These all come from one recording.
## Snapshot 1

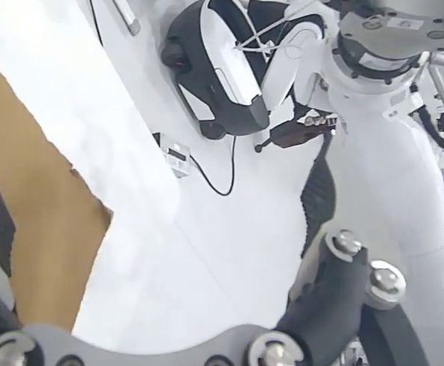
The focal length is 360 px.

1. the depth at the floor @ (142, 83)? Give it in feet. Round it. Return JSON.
{"result_ft": 5}
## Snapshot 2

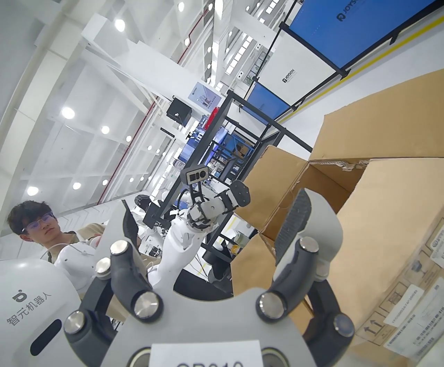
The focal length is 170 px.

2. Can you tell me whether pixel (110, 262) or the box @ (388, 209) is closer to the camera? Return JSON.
{"result": "pixel (110, 262)"}
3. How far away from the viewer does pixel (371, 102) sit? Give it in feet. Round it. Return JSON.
{"result_ft": 1}
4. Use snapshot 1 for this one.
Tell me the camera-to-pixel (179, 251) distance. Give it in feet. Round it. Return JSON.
{"result_ft": 5}
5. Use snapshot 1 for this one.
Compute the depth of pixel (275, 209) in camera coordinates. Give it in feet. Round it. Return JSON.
{"result_ft": 9}
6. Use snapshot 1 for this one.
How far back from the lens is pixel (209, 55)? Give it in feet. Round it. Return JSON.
{"result_ft": 5}
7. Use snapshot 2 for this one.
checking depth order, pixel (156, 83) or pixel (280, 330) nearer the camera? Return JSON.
{"result": "pixel (280, 330)"}
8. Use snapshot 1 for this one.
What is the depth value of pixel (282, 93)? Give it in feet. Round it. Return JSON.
{"result_ft": 6}
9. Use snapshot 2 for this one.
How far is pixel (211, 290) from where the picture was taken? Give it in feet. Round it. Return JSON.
{"result_ft": 3}
